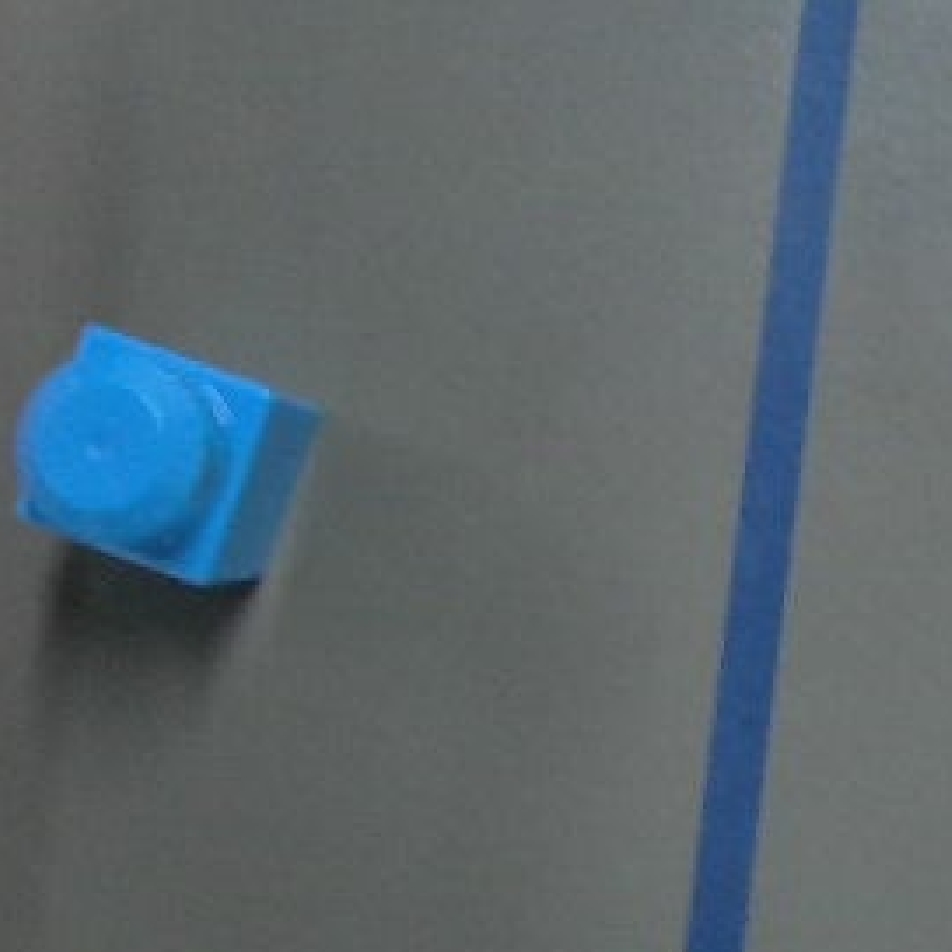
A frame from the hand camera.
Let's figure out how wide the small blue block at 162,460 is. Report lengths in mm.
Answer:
31 millimeters
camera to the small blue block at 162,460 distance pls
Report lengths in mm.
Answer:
229 millimeters
